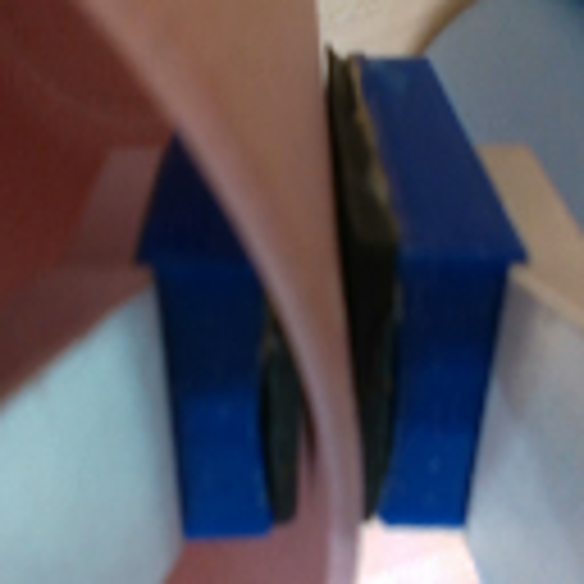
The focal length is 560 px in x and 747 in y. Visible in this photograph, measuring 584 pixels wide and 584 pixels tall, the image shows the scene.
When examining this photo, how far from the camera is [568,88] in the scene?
0.163m

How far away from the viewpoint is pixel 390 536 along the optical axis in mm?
272

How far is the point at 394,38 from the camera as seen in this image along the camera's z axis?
0.146m

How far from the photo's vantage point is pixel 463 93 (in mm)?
157

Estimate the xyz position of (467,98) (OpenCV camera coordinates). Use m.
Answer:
(0.049, -0.040, 0.158)

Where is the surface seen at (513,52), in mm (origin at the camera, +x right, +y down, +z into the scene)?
(60, -48, 154)

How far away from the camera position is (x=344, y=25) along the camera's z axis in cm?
14.2

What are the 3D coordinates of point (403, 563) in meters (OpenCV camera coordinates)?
(0.056, 0.103, 0.287)

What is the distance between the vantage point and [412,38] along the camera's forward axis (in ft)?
0.480

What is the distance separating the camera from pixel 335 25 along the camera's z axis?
0.463 ft

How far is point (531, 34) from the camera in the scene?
152 mm

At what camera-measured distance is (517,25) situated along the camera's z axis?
0.150 meters
